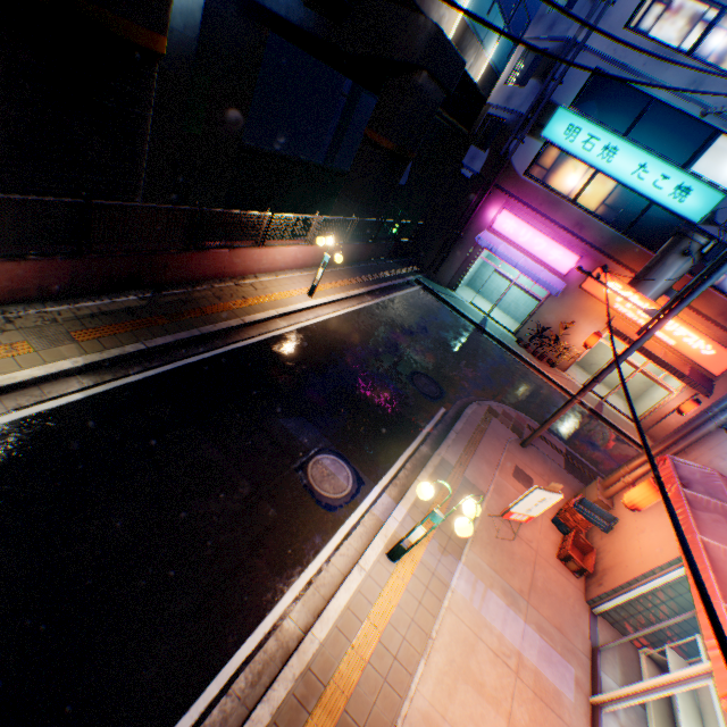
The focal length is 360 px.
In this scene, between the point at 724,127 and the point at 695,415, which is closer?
the point at 695,415

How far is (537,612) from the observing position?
24.6ft

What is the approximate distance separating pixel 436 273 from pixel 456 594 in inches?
698

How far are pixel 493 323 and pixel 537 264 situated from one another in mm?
3798

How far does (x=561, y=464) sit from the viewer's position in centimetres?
1248

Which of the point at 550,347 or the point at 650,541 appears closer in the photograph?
the point at 650,541

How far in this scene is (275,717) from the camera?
4.54 m

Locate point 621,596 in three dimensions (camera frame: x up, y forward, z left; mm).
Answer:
(-4992, 7773, -5526)

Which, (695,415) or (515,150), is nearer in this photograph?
(695,415)

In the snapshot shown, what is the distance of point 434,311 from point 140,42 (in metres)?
14.3

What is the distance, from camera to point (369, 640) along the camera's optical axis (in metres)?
5.67

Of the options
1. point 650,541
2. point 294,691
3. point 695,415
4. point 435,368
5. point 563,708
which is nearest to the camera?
point 294,691

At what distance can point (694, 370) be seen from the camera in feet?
55.5

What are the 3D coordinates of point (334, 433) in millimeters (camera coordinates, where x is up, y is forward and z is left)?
(-1716, 8930, 712)

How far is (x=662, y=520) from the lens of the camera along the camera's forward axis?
26.3 feet

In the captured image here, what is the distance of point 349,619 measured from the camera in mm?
5762

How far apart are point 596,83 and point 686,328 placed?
11718 millimetres

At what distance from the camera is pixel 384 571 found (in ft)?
21.7

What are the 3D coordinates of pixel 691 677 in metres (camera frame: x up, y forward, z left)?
(-4.78, 5.54, -4.99)

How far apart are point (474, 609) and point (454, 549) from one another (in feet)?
3.65

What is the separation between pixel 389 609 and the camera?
6.16 m

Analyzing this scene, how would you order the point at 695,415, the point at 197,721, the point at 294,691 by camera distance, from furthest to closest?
the point at 695,415
the point at 294,691
the point at 197,721

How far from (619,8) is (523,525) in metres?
20.2
